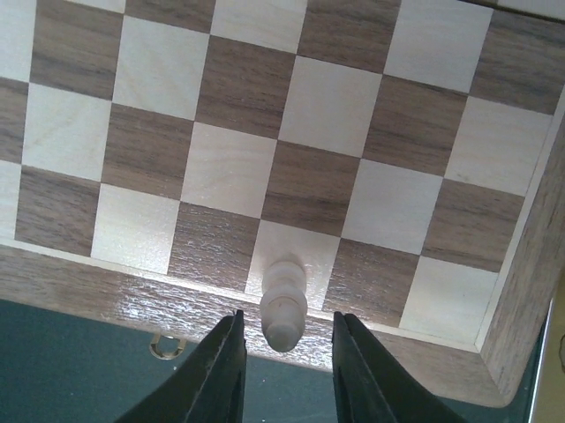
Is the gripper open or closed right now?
It's open, with a gap between the two fingers.
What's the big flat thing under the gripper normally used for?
playing chess or checkers
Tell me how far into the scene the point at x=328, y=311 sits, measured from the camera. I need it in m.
0.133 meters
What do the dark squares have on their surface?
brown wood grain
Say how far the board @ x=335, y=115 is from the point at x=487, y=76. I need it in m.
0.053 meters
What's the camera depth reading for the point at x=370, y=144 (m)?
0.122 meters
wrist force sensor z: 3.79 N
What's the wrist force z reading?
3.79 N
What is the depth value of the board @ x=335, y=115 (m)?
0.121 meters
